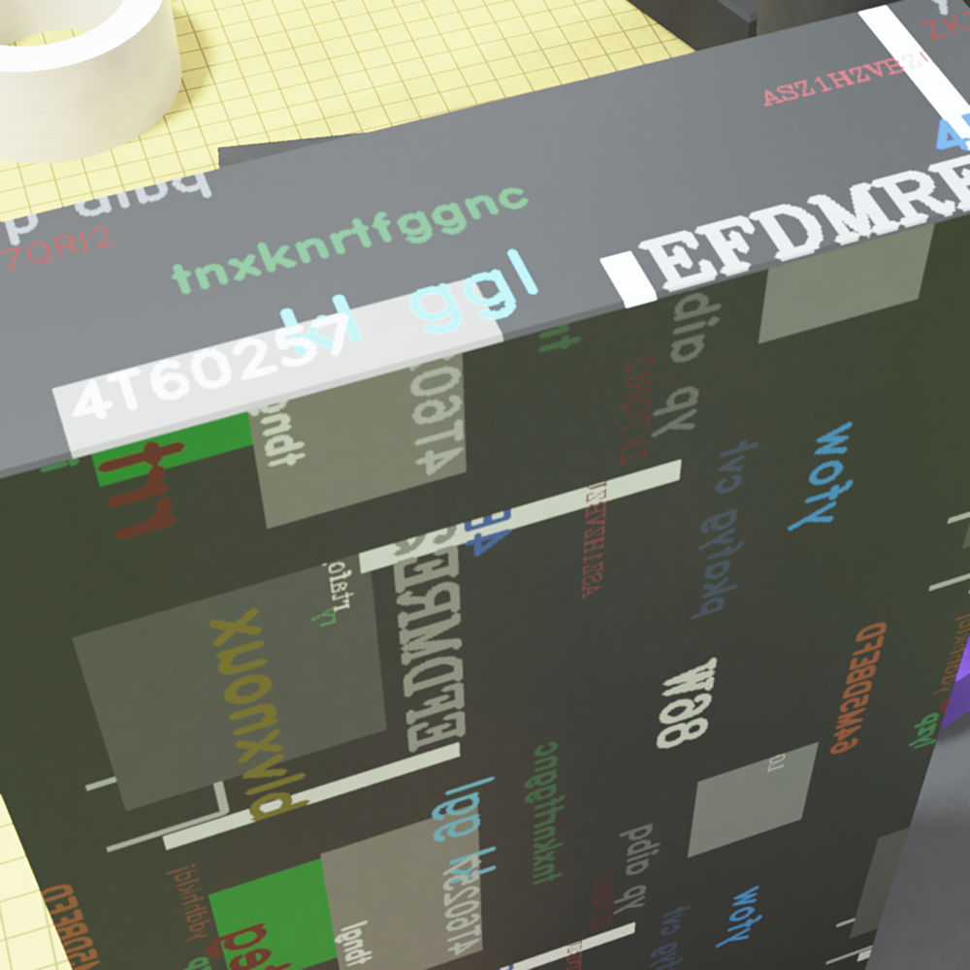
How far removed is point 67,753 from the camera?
34.1 cm

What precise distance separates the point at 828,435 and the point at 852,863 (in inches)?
7.29

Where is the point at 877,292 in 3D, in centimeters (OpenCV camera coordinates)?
(6.7, -3.3, 32.5)

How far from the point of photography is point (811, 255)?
1.025ft

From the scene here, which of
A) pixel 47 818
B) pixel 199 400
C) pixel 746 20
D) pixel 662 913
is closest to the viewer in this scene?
pixel 199 400

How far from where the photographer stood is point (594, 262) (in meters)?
0.311

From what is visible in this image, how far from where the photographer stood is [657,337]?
0.314 meters

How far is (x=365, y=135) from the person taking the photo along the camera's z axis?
332 millimetres

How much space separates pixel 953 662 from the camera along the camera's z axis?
435 mm

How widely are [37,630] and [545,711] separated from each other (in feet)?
0.381

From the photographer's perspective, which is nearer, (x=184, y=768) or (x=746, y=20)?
(x=184, y=768)

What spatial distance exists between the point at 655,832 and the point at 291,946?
0.289 feet

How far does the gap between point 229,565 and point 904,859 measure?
1.099 ft

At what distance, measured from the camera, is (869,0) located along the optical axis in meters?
0.429

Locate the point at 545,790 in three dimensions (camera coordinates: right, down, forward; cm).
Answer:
(1.3, 6.6, 41.2)

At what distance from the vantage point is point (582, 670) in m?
0.382

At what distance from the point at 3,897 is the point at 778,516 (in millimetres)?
322

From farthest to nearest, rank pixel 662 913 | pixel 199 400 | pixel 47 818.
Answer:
pixel 662 913
pixel 47 818
pixel 199 400

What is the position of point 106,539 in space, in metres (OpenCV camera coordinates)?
(-0.060, 0.009, 0.303)

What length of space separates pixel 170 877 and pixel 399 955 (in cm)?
8.1

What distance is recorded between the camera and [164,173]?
79.7cm

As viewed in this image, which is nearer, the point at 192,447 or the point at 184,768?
the point at 192,447

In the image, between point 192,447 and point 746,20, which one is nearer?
point 192,447
